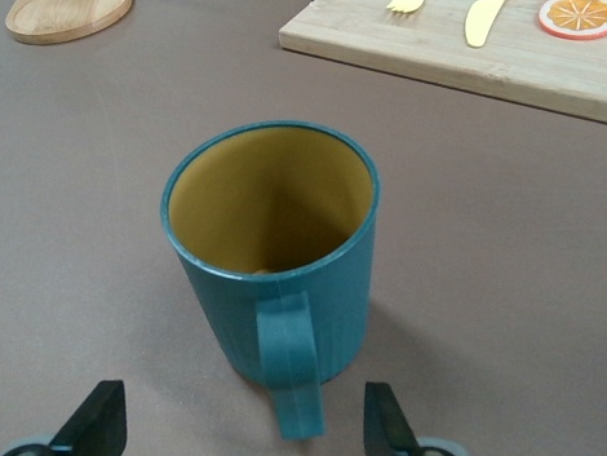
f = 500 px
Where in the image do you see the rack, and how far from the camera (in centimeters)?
no rack in this image
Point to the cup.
(x=271, y=262)
